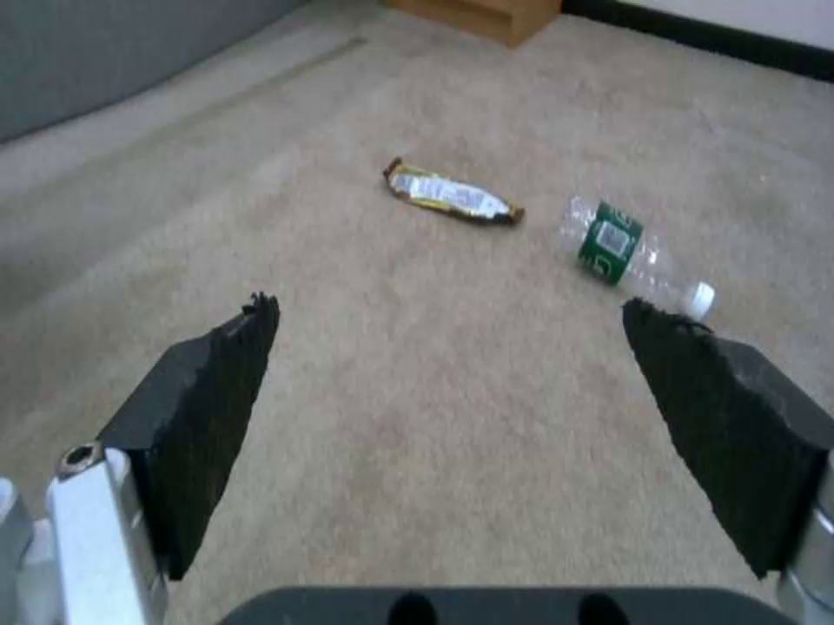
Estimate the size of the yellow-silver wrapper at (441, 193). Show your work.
Physical span ≈ 20.6 cm
Edge pixels: (383, 172), (516, 222)
Apparent span = sqrt((516 - 383)^2 + (222 - 172)^2) = 142 px
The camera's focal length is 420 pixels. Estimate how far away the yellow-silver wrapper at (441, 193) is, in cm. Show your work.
Distance from the camera = focal length * physical span / apparent span = 420 * 20.6 / 142 = 60.9 cm
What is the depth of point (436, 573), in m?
0.32
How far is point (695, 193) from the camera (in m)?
0.66
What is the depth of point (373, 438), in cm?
38.5
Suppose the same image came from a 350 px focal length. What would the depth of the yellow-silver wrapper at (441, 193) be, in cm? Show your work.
Distance from the camera = focal length * physical span / apparent span = 350 * 20.6 / 142 = 50.8 cm
